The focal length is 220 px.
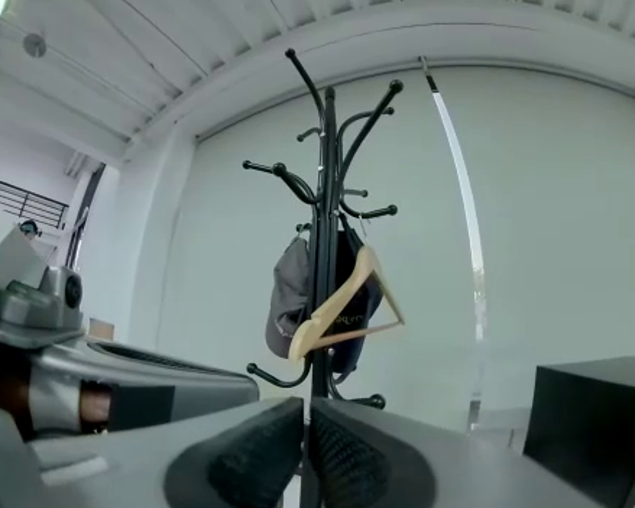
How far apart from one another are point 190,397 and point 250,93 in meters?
1.83

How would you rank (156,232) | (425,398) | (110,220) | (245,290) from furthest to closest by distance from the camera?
(110,220)
(156,232)
(245,290)
(425,398)

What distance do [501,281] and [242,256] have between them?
1.11 m

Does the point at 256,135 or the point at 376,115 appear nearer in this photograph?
the point at 376,115

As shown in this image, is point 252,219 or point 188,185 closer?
point 252,219

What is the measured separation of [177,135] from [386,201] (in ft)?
5.66

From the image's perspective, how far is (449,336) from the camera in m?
0.64

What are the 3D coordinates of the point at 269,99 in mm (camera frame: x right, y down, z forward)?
(-321, -1110, 1406)

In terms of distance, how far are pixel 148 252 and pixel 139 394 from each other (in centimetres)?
158.0

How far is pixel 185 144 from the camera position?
1575 mm

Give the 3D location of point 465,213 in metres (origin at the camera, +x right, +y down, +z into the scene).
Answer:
(0.549, -0.165, 0.745)

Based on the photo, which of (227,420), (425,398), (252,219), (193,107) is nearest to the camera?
(227,420)

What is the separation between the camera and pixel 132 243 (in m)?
1.26

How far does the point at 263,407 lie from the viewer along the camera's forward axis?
3.32 inches

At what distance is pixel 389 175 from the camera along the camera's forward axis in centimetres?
90.6

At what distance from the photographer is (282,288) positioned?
16.92 inches

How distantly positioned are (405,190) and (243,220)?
2.645ft

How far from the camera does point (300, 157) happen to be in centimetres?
113.4

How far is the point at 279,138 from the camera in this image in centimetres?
125.3

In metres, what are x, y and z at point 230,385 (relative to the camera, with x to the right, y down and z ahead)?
(-0.044, 0.066, 0.093)

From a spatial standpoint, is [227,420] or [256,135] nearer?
[227,420]

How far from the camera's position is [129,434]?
1.43 inches

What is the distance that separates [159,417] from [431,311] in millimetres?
784
